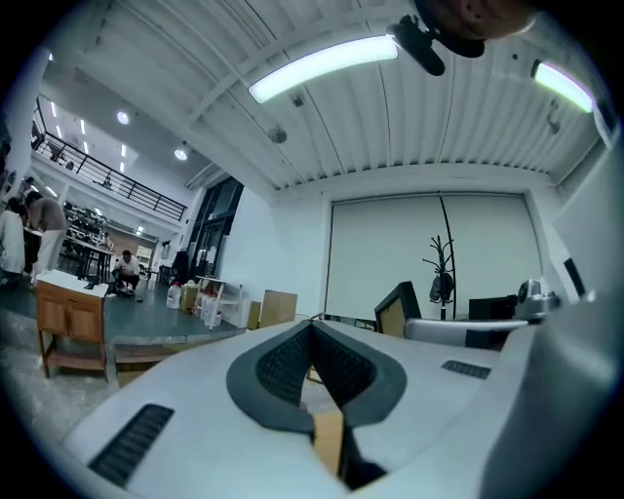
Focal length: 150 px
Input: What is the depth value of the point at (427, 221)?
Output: Maybe 184.1cm.
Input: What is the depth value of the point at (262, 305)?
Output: Maybe 233.8cm.
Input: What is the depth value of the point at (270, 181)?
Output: Maybe 272.2cm.
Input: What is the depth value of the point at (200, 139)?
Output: Maybe 141.1cm.
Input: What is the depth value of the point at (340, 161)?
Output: Maybe 207.4cm.
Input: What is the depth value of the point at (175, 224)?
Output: Maybe 506.0cm.
